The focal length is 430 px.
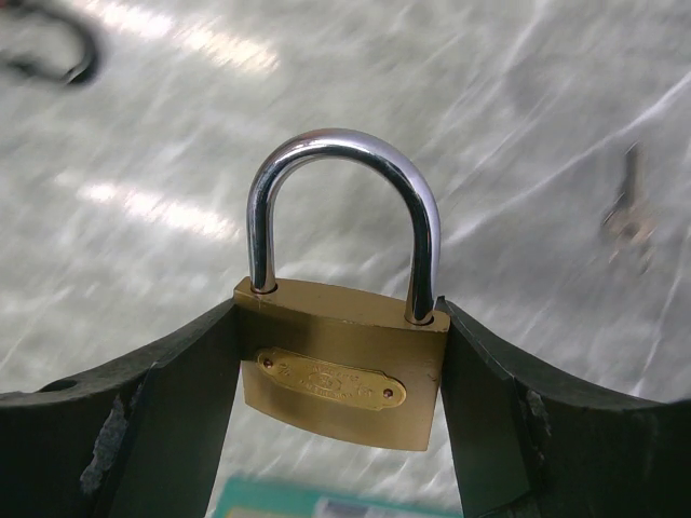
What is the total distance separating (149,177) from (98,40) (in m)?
0.061

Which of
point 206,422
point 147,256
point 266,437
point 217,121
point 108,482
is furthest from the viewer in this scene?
point 266,437

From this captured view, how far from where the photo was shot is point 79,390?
0.232 feet

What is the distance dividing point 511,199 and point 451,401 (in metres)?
0.112

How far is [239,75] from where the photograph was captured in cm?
18.5

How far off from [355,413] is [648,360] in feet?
0.568

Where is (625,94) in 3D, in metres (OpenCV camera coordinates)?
(0.114, -0.068, 0.176)

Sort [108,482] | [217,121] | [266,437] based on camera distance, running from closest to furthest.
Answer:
1. [108,482]
2. [217,121]
3. [266,437]

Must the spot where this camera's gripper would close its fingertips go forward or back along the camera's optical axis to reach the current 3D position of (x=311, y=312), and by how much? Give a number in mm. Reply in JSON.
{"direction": "back", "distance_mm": 27}

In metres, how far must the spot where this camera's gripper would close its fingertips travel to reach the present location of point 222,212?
0.090

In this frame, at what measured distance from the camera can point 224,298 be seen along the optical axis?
0.725 feet

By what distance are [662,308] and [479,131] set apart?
0.127 m

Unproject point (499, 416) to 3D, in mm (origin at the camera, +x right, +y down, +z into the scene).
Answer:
(27, 29, 78)

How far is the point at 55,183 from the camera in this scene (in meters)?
0.207

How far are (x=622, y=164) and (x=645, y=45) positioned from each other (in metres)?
0.047

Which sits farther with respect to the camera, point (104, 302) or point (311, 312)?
point (104, 302)

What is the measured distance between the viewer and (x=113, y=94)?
0.191m

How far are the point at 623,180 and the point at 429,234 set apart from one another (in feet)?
0.430

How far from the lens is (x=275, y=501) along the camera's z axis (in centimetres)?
24.6

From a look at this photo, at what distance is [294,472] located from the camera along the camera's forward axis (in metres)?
0.257

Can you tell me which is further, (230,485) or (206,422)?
(230,485)

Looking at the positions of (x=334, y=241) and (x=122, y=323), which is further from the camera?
(x=122, y=323)

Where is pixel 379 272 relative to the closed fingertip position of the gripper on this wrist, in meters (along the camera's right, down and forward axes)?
(0.018, -0.011, 0.061)

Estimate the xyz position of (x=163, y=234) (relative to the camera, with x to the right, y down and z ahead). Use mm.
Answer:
(-95, -11, 212)

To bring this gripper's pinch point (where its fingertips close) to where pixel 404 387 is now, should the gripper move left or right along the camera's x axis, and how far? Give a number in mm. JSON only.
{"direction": "right", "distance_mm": 20}

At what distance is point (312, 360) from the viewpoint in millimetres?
128

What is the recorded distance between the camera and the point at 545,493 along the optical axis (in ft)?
0.210
